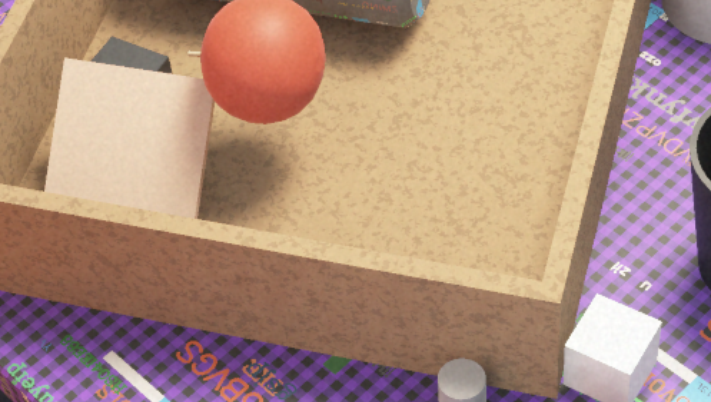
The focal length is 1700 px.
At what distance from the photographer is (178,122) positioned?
83.2 cm

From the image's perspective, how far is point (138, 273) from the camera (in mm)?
786

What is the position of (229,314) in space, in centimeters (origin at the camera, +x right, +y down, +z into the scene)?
(-5.8, 5.2, 79.1)

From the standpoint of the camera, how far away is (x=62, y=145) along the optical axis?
2.744ft

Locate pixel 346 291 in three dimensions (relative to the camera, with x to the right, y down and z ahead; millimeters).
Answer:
(-4, 40, 749)

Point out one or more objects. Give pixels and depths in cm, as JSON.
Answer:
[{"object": "cube", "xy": [611, 352], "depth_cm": 74.7}, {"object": "tile", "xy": [130, 138], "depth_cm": 83.4}, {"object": "cylinder", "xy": [462, 392], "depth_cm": 75.0}]

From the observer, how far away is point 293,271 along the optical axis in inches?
29.47

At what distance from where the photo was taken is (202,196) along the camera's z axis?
2.809ft

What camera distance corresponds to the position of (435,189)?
2.783 feet

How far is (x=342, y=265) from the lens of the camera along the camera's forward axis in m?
0.735

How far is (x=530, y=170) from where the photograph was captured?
85.1cm
